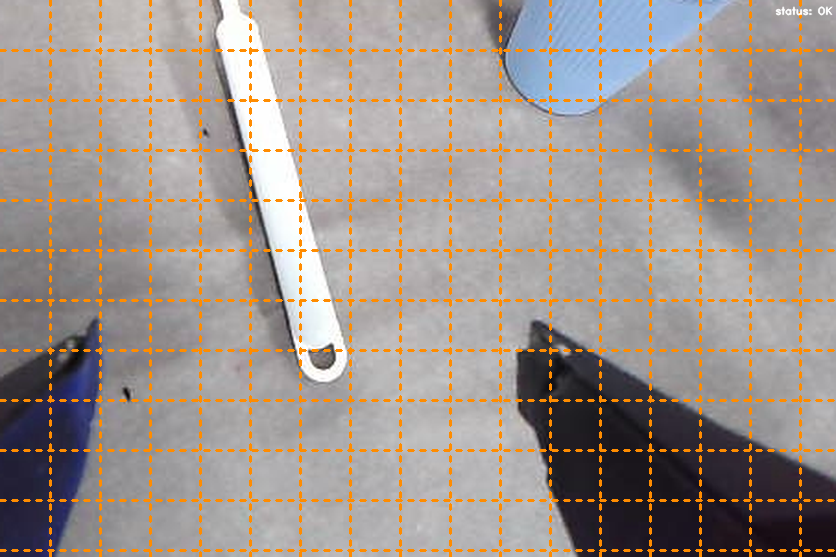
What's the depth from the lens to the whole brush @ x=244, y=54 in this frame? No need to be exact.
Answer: 15 inches
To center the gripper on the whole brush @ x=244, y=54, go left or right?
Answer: left
